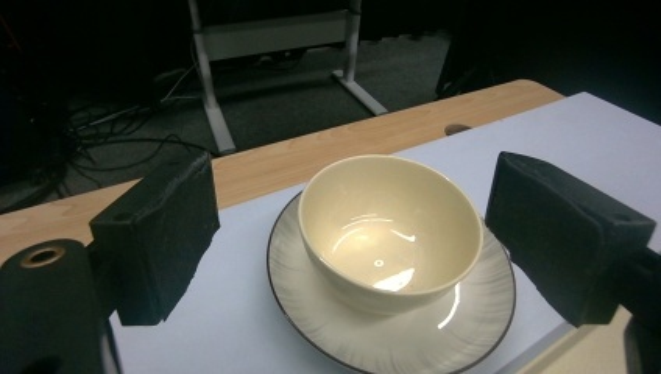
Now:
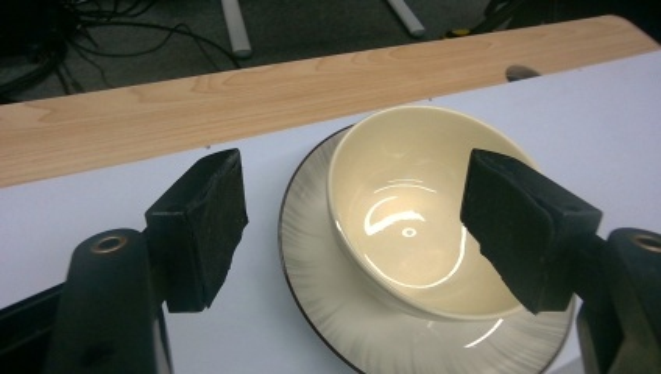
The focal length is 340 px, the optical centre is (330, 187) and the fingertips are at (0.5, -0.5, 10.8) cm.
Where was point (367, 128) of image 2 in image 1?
[326, 175]
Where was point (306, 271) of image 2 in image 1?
[293, 297]
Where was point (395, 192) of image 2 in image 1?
[358, 226]
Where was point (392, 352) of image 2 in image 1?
[373, 354]
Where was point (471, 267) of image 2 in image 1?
[429, 269]
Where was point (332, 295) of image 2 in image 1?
[318, 315]
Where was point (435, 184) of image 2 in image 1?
[391, 215]
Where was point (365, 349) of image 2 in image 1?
[350, 352]
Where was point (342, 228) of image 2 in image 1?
[317, 252]
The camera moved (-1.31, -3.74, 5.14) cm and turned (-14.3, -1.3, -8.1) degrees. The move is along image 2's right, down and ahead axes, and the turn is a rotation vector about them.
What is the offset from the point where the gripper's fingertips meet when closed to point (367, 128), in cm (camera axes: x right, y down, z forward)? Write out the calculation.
Match in image 1: (326, 175)
Lens distortion: small
Without the rotation = (326, 175) rotated by (14.3, 1.3, 8.1) degrees = (342, 88)
Parallax in y = 88 - 128 = -40 px
Pixels from centre = 88 - 187 = -99 px
Depth = (focal length · move down - pixels from centre · move ahead) / parallax = (340 · (-3.74) - (-99) · 5.14) / (-40) = (-1271.6 - (-508.86)) / (-40) = -762.74 / (-40) = 19.1 cm
Right of the camera = (x - centre x) · depth / focal length = (367 - 330) · 19.1 / 340 = 2.1 cm
Down from the camera = (y - centre y) · depth / focal length = (128 - 187) · 19.1 / 340 = -3.3 cm
Offset = (right, down, depth) - fingertips = (2.1, -3.3, 19.1) - (0.5, -0.5, 10.8) = (1.6, -2.8, 8.3) cm
Would the fingertips close on that exact spot? no
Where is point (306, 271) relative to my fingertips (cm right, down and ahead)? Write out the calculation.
Match in image 1: (293, 297)
Lens distortion: small
Without the rotation = (293, 297) rotated by (14.3, 1.3, 8.1) degrees = (294, 203)
Parallax in y = 203 - 271 = -68 px
Pixels from centre = 203 - 187 = 16 px
Depth = (focal length · move down - pixels from centre · move ahead) / parallax = (340 · (-3.74) - 16 · 5.14) / (-68) = (-1271.6 - 82.24) / (-68) = -1353.84 / (-68) = 19.9 cm
Right of the camera = (x - centre x) · depth / focal length = (306 - 330) · 19.9 / 340 = -1.4 cm
Down from the camera = (y - centre y) · depth / focal length = (271 - 187) · 19.9 / 340 = 4.9 cm
Offset = (right, down, depth) - fingertips = (-1.4, 4.9, 19.9) - (0.5, -0.5, 10.8) = (-1.9, 5.4, 9.1) cm
Would the fingertips close on that exact spot? no
